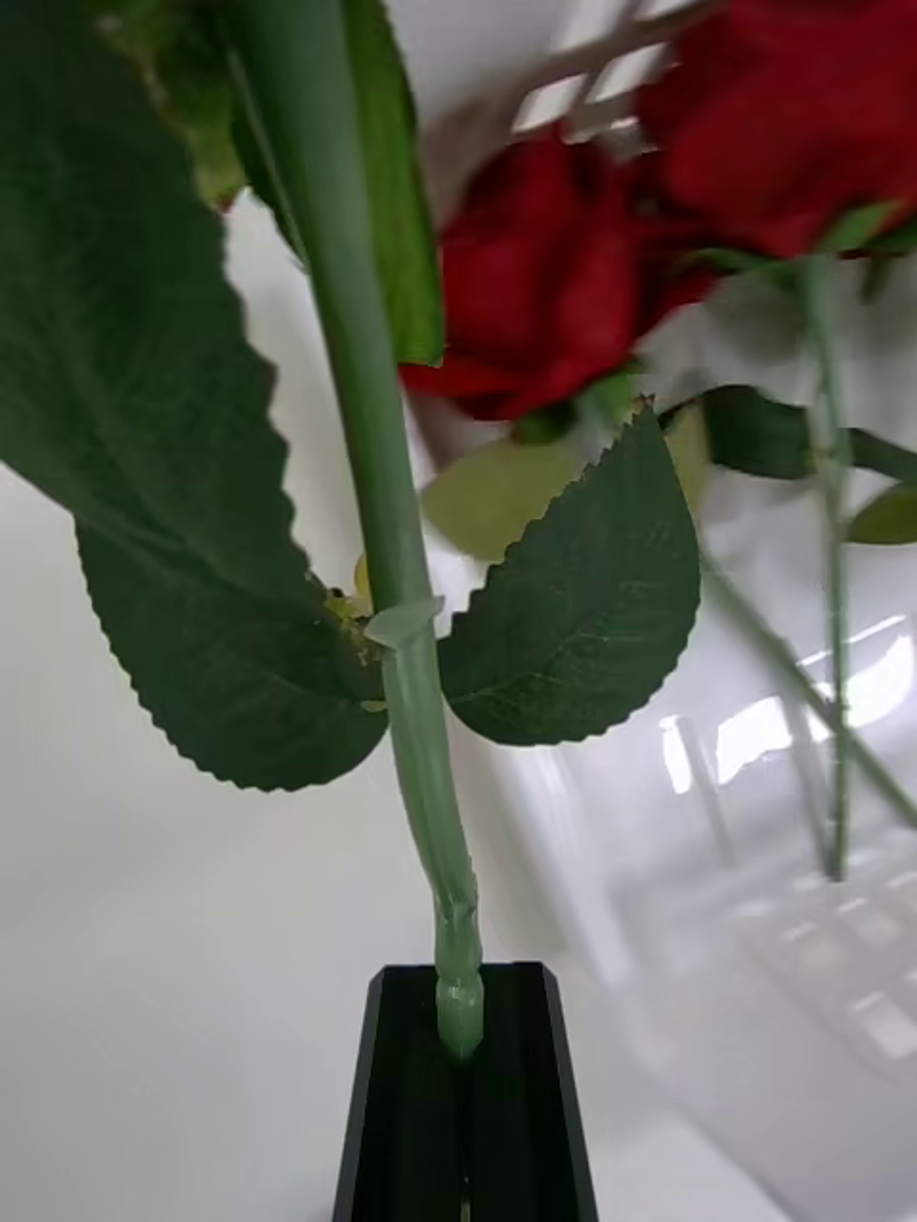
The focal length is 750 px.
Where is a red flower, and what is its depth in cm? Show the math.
Pixel: (543, 270)
Edge pixels: (491, 419), (606, 151)
Span in the image = √((606 - 491)² + (419 - 151)²) = 292 px
True span ≈ 7.3 cm
Depth = focal length × true span / span in the image = 750 × 7.3 / 292 = 18.8 cm
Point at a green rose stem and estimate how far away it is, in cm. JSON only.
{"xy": [295, 79], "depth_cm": 6.4}
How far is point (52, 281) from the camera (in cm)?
6.2
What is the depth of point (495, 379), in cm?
20.5
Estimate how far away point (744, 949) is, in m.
0.321
